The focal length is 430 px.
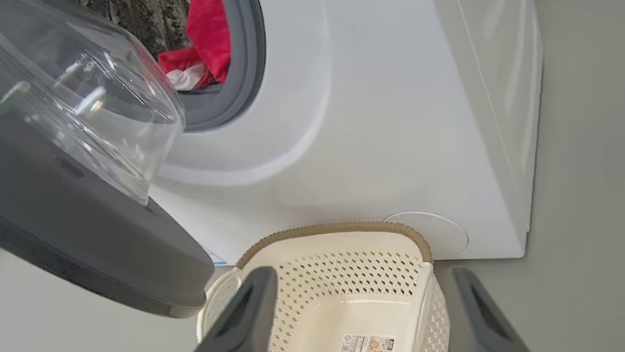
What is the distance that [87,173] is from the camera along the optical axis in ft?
0.82

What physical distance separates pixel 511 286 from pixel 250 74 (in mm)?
403

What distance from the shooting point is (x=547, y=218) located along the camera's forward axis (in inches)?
21.88

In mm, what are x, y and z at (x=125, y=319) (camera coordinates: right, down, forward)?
(-420, 321, 941)

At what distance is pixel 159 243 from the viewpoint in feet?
0.85

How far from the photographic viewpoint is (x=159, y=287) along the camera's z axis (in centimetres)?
25.6

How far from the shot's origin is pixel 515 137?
20.15 inches

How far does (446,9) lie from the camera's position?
33.8 centimetres

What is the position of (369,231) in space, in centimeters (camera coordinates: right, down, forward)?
(7.0, 7.0, 52.2)

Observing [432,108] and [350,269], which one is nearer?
[432,108]

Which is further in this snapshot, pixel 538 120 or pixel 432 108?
pixel 538 120

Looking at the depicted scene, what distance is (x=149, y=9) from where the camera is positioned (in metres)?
0.78

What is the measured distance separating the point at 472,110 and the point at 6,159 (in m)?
0.33

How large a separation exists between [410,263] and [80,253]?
394 millimetres

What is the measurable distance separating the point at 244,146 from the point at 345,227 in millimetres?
162

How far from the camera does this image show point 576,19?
0.81 metres

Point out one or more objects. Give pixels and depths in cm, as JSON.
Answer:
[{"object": "basket", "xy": [329, 306], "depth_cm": 65.2}]

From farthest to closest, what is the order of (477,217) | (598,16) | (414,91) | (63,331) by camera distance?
(63,331) → (598,16) → (477,217) → (414,91)
